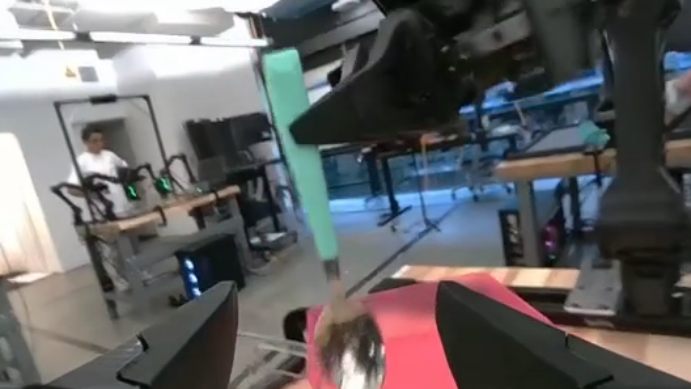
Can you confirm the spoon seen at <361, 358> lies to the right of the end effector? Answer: Yep.
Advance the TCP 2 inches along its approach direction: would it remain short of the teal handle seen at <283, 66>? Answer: Yep.
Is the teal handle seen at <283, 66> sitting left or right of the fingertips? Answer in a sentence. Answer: I'd say left.
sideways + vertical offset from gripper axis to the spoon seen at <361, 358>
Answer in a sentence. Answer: You'd move 0.7 inches right and 2.5 inches down.
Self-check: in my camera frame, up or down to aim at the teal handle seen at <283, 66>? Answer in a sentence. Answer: It's up.
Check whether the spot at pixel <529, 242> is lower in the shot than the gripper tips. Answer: Nope.
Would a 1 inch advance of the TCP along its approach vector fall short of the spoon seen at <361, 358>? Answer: Yep.
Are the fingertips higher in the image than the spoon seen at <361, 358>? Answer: Yep.
